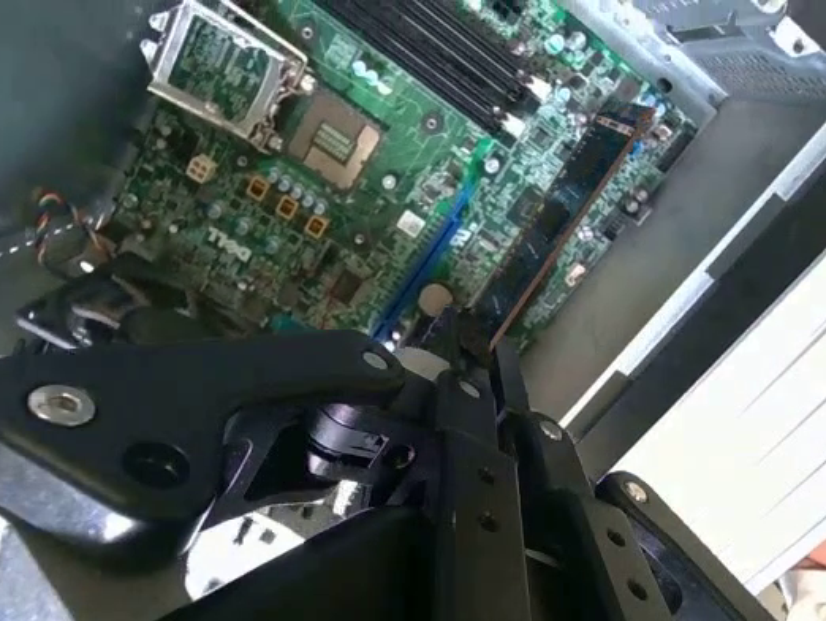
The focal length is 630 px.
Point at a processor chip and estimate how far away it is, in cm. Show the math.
Position in the image: (334, 143)
Edge pixels: (303, 120), (367, 161)
Size in pixels = √((367 - 303)² + (161 - 120)²) = 76 px
Actual size ≈ 3.9 cm
Depth = focal length × actual size / size in pixels = 630 × 3.9 / 76 = 32.3 cm
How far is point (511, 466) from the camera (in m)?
0.10
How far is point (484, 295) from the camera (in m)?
0.16
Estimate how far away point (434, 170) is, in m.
0.34
